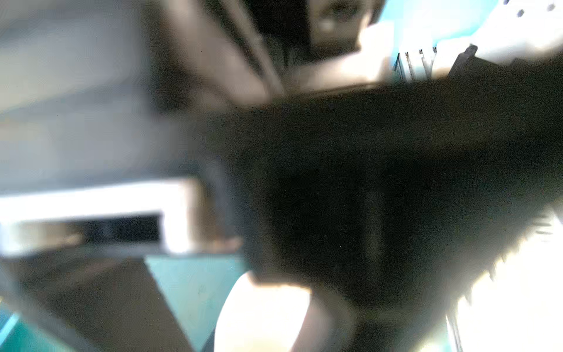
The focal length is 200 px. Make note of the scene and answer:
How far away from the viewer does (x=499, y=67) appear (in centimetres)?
2.8

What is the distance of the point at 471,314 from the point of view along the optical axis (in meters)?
0.237

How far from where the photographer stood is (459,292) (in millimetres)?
32

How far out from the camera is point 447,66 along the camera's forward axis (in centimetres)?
39.9
